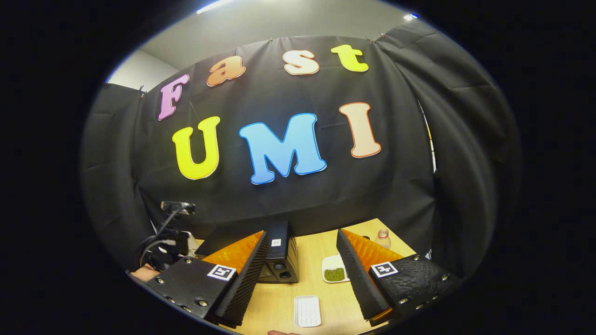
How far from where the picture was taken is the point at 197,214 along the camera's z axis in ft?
2.103

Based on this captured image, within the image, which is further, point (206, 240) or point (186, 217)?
point (186, 217)

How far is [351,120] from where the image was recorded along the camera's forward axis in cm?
62.4

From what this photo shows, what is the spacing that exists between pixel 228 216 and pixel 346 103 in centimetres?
84.2

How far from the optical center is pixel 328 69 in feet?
1.914

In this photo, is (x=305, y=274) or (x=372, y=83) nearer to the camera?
(x=305, y=274)

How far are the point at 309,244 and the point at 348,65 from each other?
1.056 metres

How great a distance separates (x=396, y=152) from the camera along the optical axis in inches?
25.12

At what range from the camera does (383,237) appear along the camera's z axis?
1.058 feet

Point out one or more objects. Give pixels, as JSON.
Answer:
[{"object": "white tray", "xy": [308, 311]}]

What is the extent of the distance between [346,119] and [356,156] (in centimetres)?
20.0

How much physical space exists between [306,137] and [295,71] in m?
0.394

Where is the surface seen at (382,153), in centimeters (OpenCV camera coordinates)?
(40.8, -9.8, 64.9)

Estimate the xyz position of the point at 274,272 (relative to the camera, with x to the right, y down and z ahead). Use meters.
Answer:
(-0.074, 0.347, 0.345)

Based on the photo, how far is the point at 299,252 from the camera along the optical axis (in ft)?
1.851

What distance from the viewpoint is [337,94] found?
0.607 m

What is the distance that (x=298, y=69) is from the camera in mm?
580

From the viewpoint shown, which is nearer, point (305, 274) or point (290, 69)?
point (305, 274)
